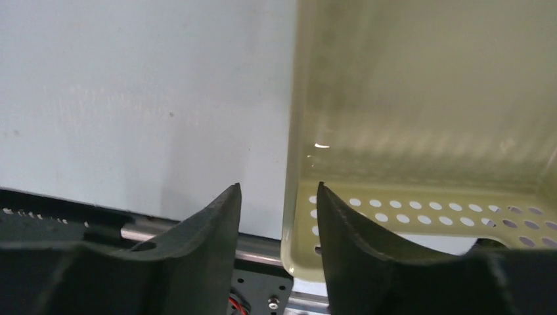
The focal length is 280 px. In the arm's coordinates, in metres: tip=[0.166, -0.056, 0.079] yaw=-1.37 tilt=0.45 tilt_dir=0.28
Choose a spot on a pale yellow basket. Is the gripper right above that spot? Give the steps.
Pale yellow basket: at (424, 119)
Spot straight below the gripper: (281, 140)
Error right in the image ≈ 0.104 m
Error up in the image ≈ 0.018 m
Image right, in the arm's axes = (cos(yaw), sin(yaw)) = (cos(-1.37), sin(-1.37)) = (0.199, -0.980)
Image up, in the arm's axes = (-sin(yaw), cos(yaw)) = (0.980, 0.199)
Move = error right × image right + error up × image up = 0.104 × (0.199, -0.980) + 0.018 × (0.980, 0.199) = (0.038, -0.098) m
Goal = tip + move = (0.166, -0.056) + (0.038, -0.098) = (0.204, -0.154) m
Distance to move = √(0.038² + (-0.098)²) = 0.105 m
Lined up (within 0.02 m)? 0.105 ≥ 0.02, so no
